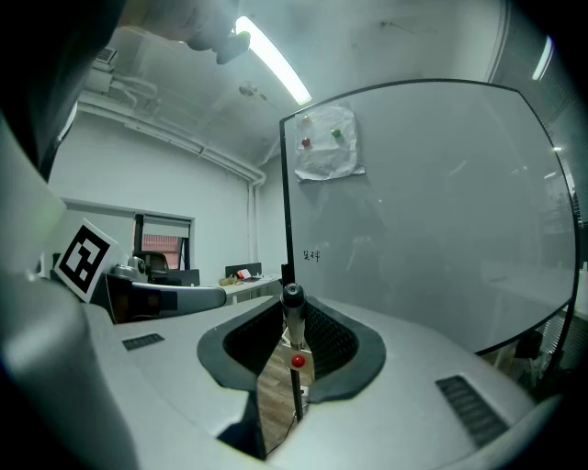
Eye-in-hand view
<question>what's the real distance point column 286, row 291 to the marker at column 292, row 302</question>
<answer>about 10 mm</answer>
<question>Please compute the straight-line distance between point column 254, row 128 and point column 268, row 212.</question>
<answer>about 1711 mm</answer>
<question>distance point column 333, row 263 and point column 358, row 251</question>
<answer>about 70 mm</answer>
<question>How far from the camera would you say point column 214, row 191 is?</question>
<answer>about 2172 mm</answer>
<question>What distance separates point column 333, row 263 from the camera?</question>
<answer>about 348 mm</answer>
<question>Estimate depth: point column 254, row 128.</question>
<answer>about 2305 mm</answer>
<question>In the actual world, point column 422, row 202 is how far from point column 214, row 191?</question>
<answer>about 2627 mm</answer>
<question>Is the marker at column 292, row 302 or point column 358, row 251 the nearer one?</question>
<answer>the marker at column 292, row 302</answer>
